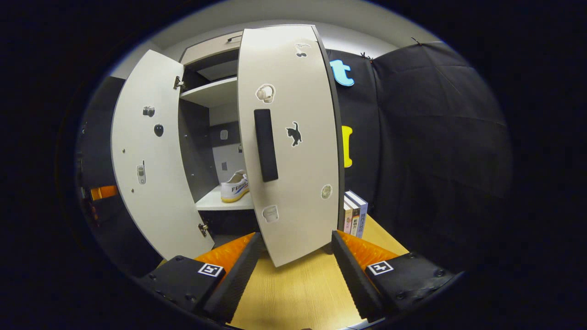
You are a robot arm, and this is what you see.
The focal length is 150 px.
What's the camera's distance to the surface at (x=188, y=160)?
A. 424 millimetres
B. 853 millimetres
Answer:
A.
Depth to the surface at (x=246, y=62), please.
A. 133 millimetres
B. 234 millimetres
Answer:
B.
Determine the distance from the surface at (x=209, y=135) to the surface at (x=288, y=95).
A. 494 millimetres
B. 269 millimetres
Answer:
A.
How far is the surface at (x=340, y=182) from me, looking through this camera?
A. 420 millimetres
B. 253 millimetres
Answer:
A.
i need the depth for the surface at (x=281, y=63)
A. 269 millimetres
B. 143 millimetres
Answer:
A.
